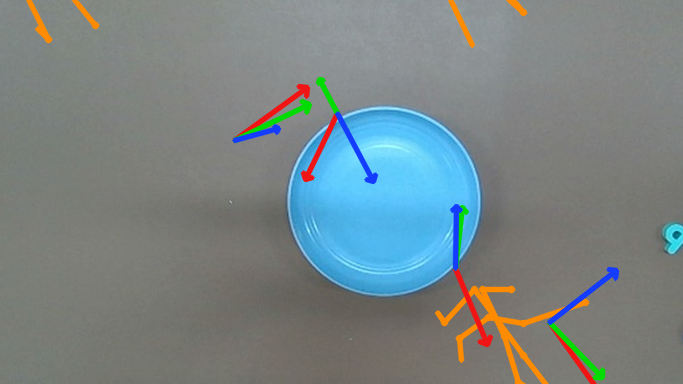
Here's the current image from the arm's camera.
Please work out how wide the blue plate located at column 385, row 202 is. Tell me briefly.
Just about 19.9 cm.

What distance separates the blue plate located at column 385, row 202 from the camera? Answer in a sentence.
Its depth is about 55.3 cm.

